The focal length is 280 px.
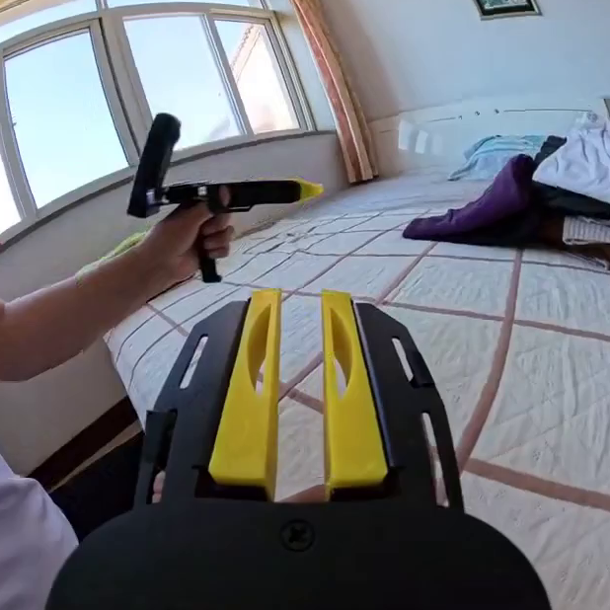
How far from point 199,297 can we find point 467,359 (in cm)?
57.6

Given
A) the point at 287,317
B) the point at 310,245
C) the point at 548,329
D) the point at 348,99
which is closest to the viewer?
the point at 548,329

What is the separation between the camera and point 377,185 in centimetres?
159.5

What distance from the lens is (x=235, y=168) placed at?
134.4cm

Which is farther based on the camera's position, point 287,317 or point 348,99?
point 348,99

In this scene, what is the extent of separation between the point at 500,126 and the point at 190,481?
6.763 feet

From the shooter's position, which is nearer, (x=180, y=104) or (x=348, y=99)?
(x=180, y=104)

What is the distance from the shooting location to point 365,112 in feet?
5.800

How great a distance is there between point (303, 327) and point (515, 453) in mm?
277

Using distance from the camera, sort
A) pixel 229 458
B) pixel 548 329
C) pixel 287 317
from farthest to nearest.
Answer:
pixel 287 317
pixel 548 329
pixel 229 458

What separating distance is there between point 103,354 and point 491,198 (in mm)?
1448

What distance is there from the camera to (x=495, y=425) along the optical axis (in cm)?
15.5

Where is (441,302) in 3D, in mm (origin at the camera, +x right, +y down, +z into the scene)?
(169, -5, 318)

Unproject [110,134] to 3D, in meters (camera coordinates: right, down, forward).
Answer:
(-0.965, -0.873, 1.038)

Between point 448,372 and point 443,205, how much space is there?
747mm

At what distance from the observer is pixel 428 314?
30.5 cm

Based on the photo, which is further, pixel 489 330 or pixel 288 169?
pixel 288 169

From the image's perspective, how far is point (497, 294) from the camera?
29.6cm

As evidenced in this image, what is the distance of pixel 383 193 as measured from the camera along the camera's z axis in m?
1.254

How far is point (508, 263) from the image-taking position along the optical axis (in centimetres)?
35.9

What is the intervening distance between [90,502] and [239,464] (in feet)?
1.455

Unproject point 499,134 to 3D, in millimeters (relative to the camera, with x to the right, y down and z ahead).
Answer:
(1185, -1075, 1273)

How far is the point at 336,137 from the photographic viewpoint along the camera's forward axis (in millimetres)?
1794
